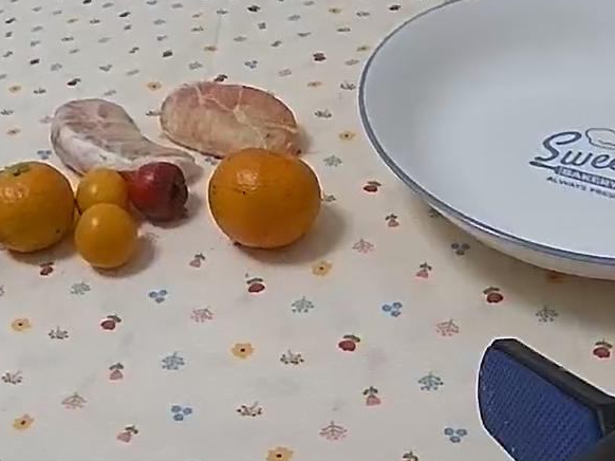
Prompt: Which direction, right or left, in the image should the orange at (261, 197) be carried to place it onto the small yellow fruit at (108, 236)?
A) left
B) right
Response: A

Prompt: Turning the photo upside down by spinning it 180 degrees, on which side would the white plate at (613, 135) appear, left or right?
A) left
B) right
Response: A

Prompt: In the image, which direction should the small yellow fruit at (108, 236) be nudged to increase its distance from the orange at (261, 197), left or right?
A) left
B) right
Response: A

